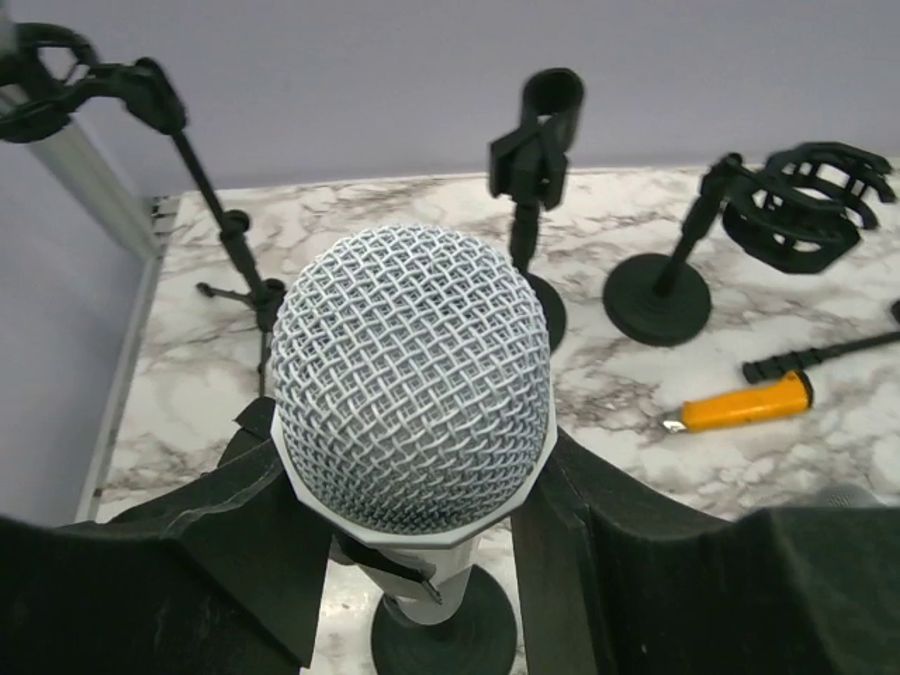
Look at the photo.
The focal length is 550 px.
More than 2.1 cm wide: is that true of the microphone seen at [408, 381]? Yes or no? Yes.
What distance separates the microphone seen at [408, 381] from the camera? 0.083 m.
